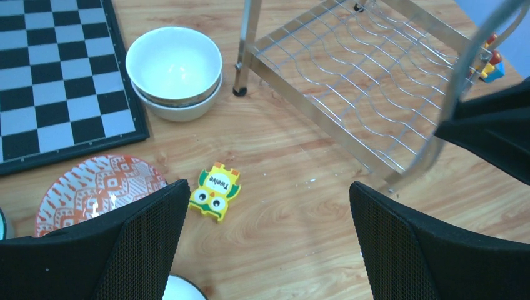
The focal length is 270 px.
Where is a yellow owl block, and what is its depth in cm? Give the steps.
Pixel: (217, 190)
Edge pixels: (205, 215), (226, 169)
Size in the image = sqrt((226 - 205)**2 + (215 - 169)**2) = 51 px
Actual size ~ 6.3 cm
Depth = focal length * actual size / size in the image = 270 * 6.3 / 51 = 33.4 cm
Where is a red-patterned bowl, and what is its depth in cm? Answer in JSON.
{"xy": [111, 180], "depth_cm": 29.9}
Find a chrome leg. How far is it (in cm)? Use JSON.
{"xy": [247, 34], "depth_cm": 34.7}
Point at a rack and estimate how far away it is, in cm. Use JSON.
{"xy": [357, 62], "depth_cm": 52.5}
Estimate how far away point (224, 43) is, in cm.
48.2
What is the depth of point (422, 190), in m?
0.413
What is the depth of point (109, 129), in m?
0.346
